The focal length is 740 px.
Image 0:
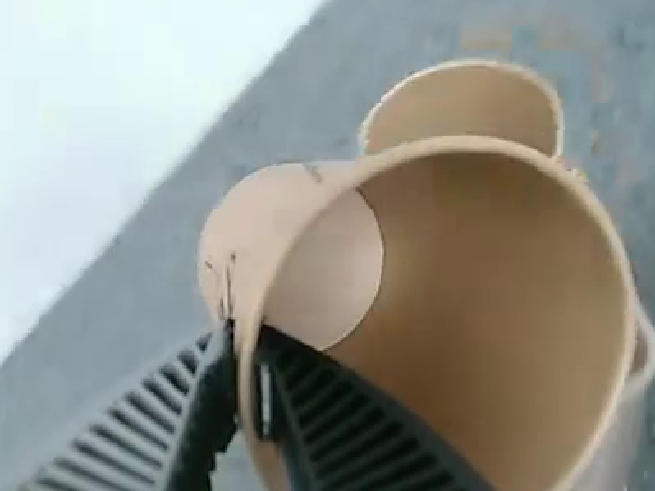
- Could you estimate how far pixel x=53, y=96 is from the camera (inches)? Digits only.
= 18.6
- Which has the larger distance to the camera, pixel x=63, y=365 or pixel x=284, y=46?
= pixel x=284, y=46
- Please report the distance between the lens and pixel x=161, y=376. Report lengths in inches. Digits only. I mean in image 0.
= 4.3
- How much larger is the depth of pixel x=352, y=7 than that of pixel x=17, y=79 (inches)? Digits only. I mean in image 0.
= 6.6
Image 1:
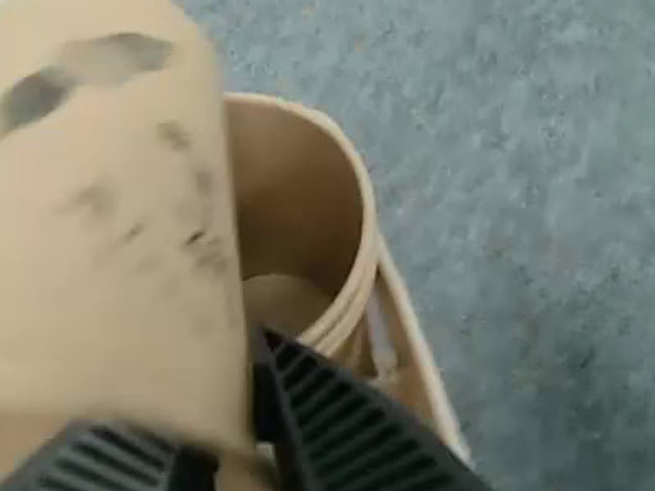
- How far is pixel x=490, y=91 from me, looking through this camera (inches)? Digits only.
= 15.7
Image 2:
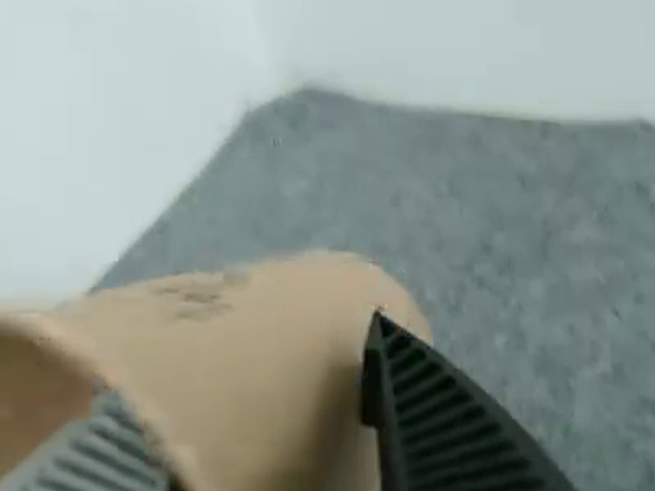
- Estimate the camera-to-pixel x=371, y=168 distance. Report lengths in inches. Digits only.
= 21.4
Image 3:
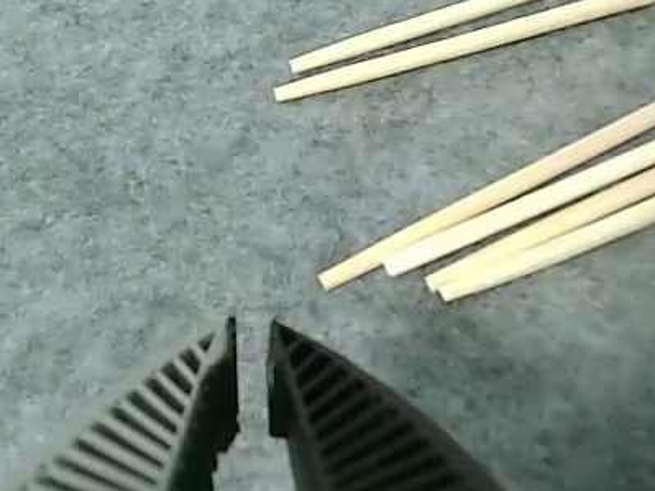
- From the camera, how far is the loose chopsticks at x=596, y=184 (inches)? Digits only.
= 6.9
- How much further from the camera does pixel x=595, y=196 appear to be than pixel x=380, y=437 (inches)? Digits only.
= 3.0
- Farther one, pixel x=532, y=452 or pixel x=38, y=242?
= pixel x=38, y=242
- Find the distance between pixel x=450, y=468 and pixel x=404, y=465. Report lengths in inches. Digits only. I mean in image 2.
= 0.2
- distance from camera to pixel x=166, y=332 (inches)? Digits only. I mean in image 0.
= 18.9
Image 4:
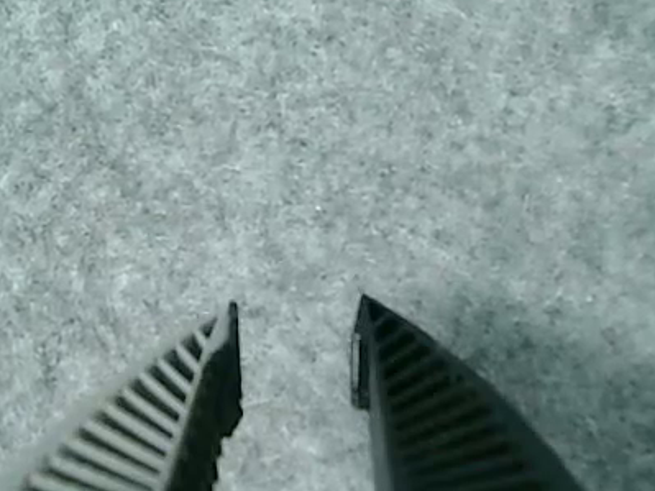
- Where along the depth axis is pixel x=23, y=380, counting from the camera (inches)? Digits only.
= 6.5
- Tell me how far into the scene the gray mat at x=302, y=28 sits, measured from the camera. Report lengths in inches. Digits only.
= 6.5
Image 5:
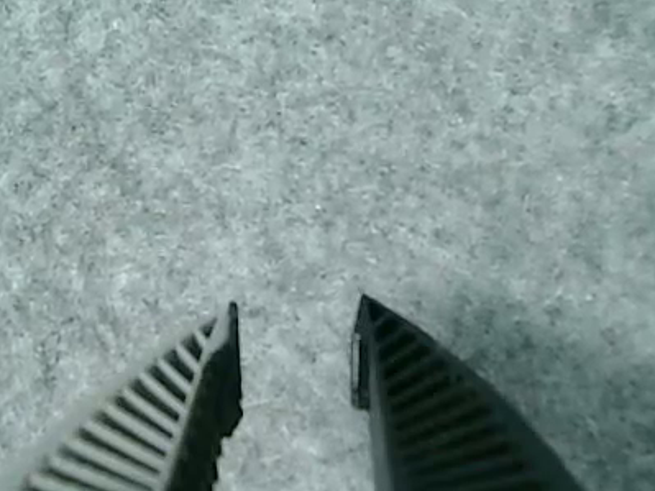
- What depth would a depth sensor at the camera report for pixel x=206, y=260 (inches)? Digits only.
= 6.3
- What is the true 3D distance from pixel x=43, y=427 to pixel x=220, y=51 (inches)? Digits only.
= 3.6
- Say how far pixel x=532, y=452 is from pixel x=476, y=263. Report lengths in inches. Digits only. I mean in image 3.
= 1.7
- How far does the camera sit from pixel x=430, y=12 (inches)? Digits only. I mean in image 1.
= 17.3
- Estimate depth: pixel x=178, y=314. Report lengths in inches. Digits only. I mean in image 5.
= 6.3
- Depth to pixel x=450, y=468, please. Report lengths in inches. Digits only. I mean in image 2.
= 3.7
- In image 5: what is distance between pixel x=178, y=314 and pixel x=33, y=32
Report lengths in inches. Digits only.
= 3.2
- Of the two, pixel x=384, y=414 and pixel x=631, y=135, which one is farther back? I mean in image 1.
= pixel x=631, y=135
